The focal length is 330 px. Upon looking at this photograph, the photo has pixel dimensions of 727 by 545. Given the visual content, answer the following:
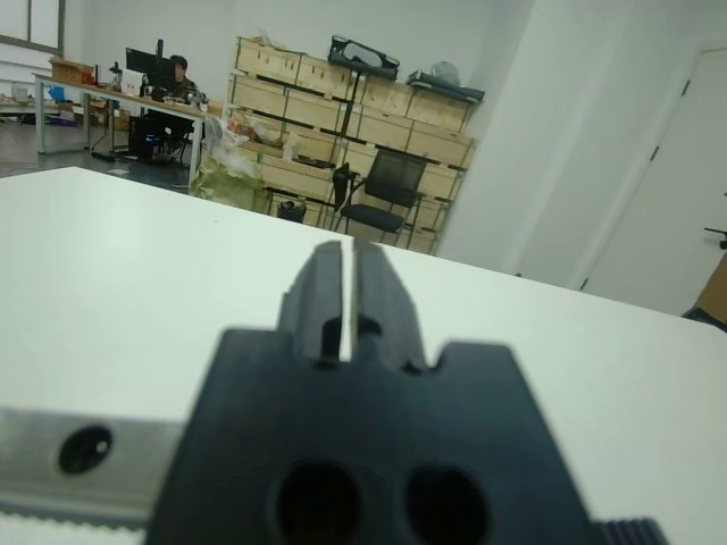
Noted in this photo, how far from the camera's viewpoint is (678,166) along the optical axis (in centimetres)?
198.7

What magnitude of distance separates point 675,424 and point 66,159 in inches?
145.77

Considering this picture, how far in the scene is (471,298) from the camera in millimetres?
481

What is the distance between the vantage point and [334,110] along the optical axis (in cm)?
258.4

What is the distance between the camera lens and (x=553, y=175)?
2371 mm

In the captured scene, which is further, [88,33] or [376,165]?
[88,33]

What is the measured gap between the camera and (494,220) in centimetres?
253.6

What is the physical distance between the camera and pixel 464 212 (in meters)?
2.550

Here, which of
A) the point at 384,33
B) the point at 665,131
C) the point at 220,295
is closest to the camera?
the point at 220,295

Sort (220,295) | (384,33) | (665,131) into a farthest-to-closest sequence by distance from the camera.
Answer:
1. (384,33)
2. (665,131)
3. (220,295)

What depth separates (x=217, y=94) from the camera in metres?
3.221

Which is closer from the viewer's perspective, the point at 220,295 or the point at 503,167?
the point at 220,295

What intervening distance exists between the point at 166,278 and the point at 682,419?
1.758ft

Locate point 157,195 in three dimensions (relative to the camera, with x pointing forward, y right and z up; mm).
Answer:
(529, -294, 124)

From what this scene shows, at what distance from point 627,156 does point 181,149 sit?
3.720 m

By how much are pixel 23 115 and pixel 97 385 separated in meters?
4.429

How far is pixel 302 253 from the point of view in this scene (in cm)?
46.1

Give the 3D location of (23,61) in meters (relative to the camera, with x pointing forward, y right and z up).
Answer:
(3.201, -3.201, 2.124)

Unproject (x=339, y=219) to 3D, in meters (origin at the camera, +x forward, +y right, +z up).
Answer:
(2.424, -0.034, 0.395)

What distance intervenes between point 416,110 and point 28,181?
2.628 meters

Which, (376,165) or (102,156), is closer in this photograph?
(376,165)

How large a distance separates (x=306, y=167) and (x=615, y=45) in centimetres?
212.2

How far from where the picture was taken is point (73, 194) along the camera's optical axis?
1.521 feet
